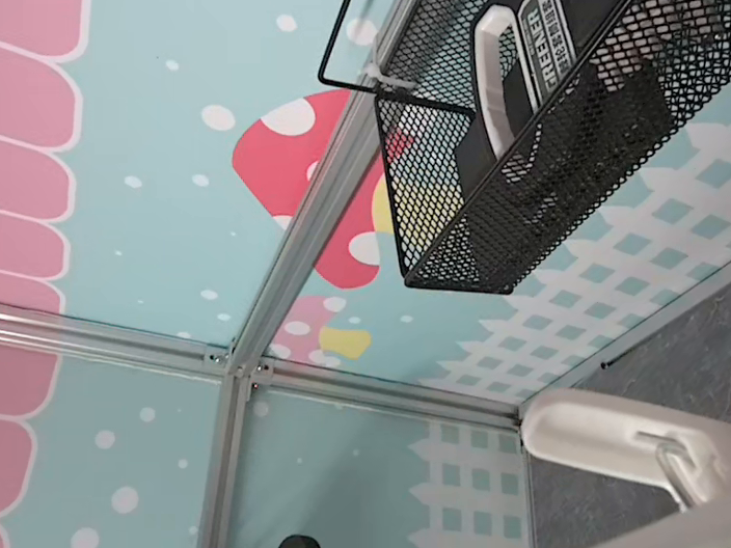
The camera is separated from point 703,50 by 311 mm.
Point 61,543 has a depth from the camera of 800 mm.
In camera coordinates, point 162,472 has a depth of 870 mm.
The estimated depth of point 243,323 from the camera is 883 mm.
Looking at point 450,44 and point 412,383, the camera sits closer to point 450,44.
